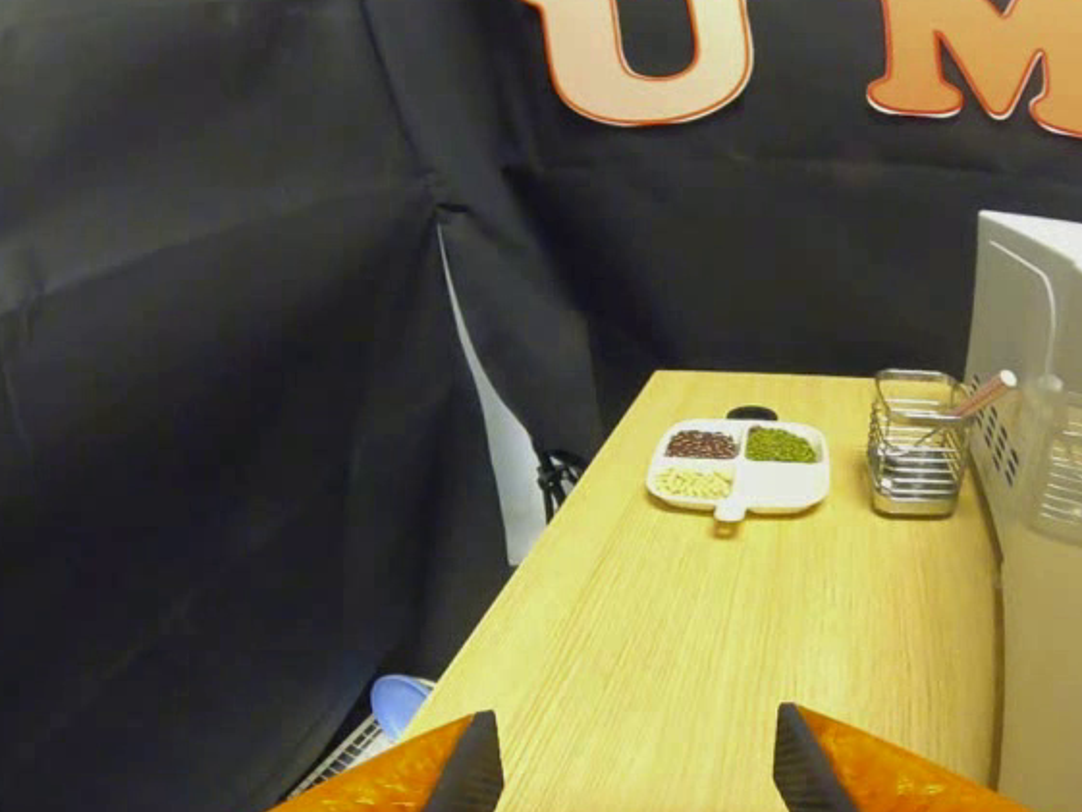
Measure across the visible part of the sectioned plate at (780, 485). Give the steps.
Actual size ≈ 17.2 cm
Opposite edges: (651, 463), (828, 469)
Size in the image = √((828 − 651)² + (469 − 463)²) = 177 px
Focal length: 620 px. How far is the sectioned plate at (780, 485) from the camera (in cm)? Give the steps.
Depth = focal length × actual size / size in the image = 620 × 17.2 / 177 = 60.2 cm
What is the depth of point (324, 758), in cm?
93.0
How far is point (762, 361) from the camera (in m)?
0.931
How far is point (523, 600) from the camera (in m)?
0.447
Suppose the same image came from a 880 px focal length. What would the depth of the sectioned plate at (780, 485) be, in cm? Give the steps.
Depth = focal length × actual size / size in the image = 880 × 17.2 / 177 = 85.5 cm
